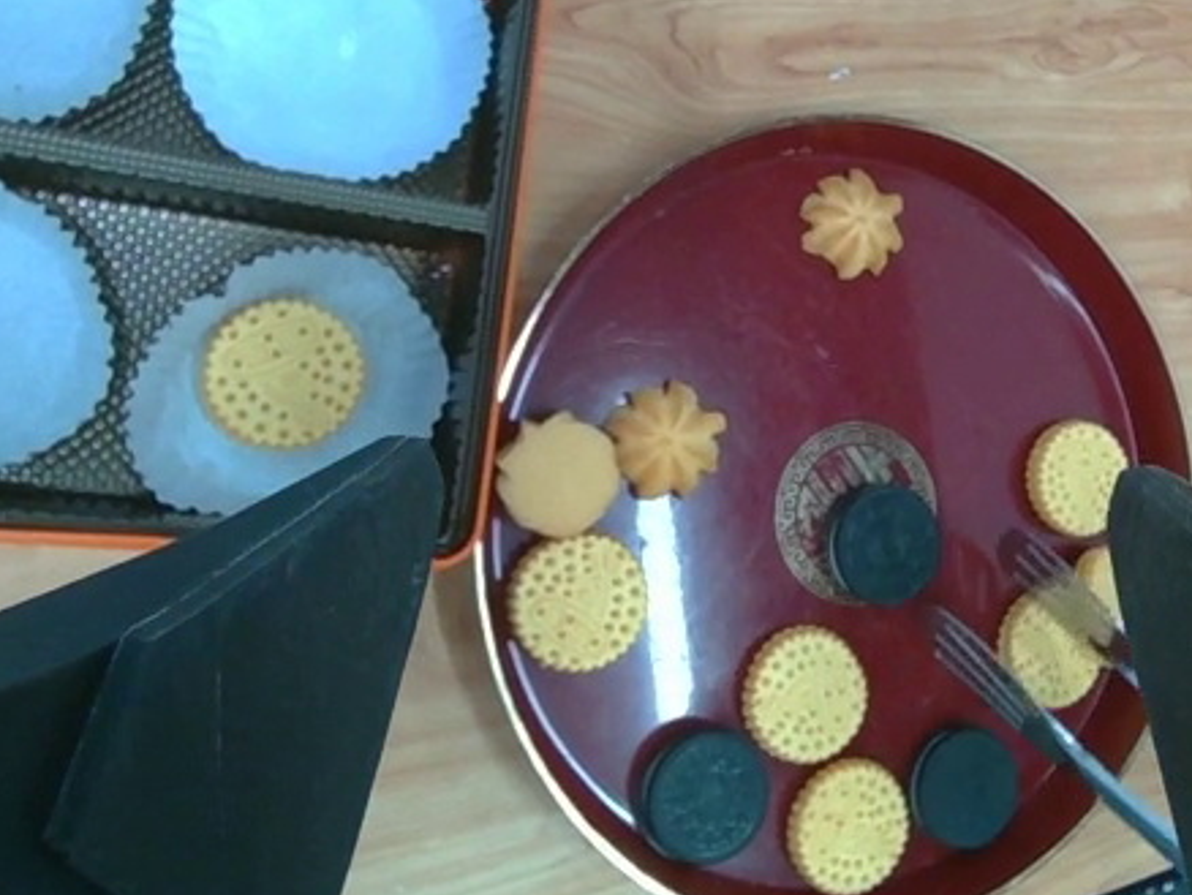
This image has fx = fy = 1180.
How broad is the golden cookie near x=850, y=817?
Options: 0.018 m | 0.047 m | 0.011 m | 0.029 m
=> 0.047 m
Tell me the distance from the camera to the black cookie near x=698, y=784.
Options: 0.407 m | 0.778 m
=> 0.407 m
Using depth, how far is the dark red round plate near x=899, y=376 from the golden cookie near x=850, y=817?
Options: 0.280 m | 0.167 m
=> 0.167 m
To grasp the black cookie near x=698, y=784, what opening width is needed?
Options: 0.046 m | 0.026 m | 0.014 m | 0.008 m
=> 0.046 m
